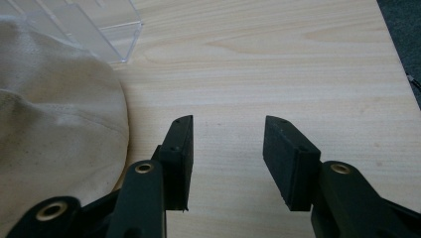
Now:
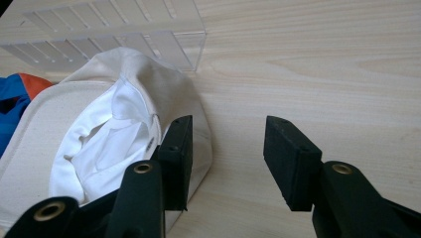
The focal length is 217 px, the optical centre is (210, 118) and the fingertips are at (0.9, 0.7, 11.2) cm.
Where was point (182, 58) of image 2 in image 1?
[109, 49]
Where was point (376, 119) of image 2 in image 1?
[330, 92]
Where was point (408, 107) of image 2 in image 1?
[364, 75]
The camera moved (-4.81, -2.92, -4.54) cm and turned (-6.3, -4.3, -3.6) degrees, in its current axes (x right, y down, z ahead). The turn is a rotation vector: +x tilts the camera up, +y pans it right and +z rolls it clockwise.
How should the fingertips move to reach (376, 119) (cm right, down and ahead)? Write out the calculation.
Same point in image 1: (330, 92)
Lens distortion: small
With the camera's turn undone = (330, 92) rotated by (6.3, 4.3, 3.6) degrees = (357, 74)
Parallax in y = 74 - 119 = -45 px
Pixels from centre = 74 - 118 = -44 px
Depth = (focal length * move down - pixels from centre * move ahead) / parallax = (217 * (-2.92) - (-44) * (-4.54)) / (-45) = (-633.64 - 199.76) / (-45) = -833.4 / (-45) = 18.5 cm
Right of the camera ≈ 14.4 cm
Down from the camera ≈ 0.1 cm
From the fingertips = (right, down, depth) - fingertips = (14.4, 0.1, 18.5) - (0.9, 0.7, 11.2) = (13.5, -0.6, 7.3) cm
Between the fingers? no
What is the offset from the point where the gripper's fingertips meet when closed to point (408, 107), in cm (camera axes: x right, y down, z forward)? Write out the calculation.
Same point in image 1: (364, 75)
Lens distortion: small
With the camera's turn undone = (364, 75) rotated by (6.3, 4.3, 3.6) degrees = (398, 57)
Parallax in y = 57 - 107 = -50 px
Pixels from centre = 57 - 118 = -61 px
Depth = (focal length * move down - pixels from centre * move ahead) / parallax = (217 * (-2.92) - (-61) * (-4.54)) / (-50) = (-633.64 - 276.94) / (-50) = -910.58 / (-50) = 18.2 cm
Right of the camera ≈ 16.9 cm
Down from the camera ≈ -0.9 cm
From the fingertips = (right, down, depth) - fingertips = (16.9, -0.9, 18.2) - (0.9, 0.7, 11.2) = (16.0, -1.6, 7.0) cm
Between the fingers? no
